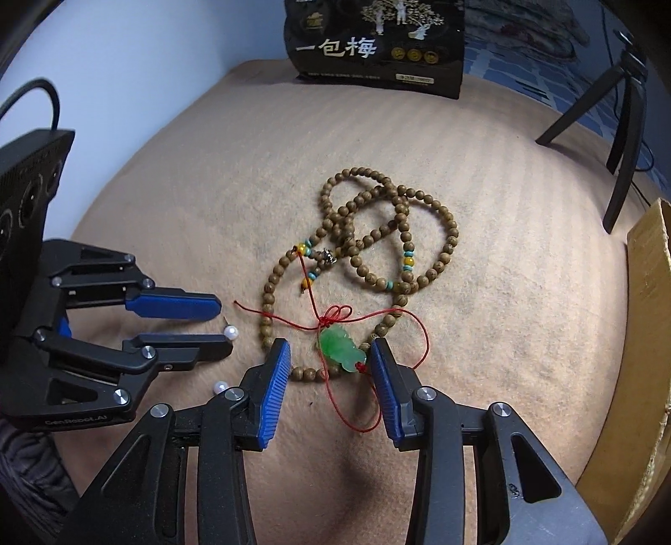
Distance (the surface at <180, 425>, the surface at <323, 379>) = 7.4 centimetres
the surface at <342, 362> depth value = 11.9 centimetres
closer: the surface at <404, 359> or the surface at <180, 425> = the surface at <180, 425>
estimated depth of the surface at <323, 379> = 12.2 centimetres
